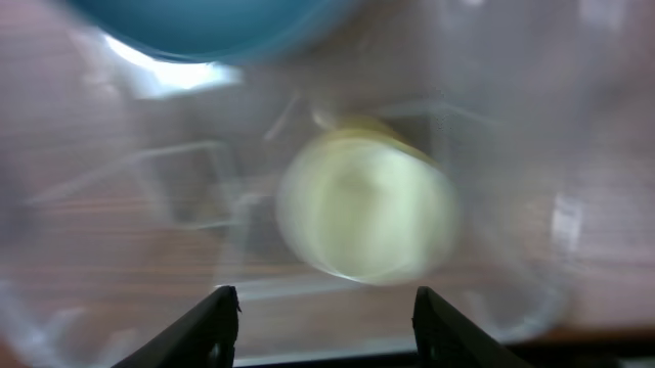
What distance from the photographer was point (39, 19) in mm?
226

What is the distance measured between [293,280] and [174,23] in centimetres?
23.2

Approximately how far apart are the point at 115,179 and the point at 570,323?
454 mm

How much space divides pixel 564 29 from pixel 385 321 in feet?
0.949

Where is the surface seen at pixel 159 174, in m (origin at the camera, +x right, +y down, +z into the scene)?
(-0.140, -0.009, 0.274)

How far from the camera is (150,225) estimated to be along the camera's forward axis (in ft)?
0.973

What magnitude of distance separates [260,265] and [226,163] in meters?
0.104

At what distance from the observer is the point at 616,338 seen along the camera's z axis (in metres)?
0.342

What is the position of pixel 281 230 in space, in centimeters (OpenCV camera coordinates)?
(-4.1, 4.0, 29.4)

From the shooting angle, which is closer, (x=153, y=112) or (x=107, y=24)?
(x=107, y=24)

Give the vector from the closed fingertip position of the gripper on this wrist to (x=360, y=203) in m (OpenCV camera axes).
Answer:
(0.028, -0.018, 0.178)

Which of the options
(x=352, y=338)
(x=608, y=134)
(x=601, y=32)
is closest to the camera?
(x=601, y=32)

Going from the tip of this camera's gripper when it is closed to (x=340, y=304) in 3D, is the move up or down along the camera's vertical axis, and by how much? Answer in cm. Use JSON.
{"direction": "down", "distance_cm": 8.5}

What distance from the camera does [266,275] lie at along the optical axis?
1.040 ft

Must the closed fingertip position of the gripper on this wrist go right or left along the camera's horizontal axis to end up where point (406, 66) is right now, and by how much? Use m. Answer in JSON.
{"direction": "right", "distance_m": 0.056}

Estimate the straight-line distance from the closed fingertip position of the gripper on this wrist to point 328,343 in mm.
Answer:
294

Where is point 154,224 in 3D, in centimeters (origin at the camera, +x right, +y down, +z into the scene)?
(-15.6, 3.5, 29.6)

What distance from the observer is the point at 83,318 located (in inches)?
13.79

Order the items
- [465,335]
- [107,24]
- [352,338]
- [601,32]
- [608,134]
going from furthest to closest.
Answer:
[352,338] > [608,134] > [601,32] > [107,24] > [465,335]

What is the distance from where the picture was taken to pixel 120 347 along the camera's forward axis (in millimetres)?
369

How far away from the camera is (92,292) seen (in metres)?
0.335

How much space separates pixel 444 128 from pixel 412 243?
104 mm

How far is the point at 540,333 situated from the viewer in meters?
0.342

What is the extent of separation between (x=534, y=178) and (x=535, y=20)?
118 millimetres

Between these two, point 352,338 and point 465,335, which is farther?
point 352,338

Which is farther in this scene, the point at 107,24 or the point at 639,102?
the point at 639,102

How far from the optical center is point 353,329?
1.133 feet
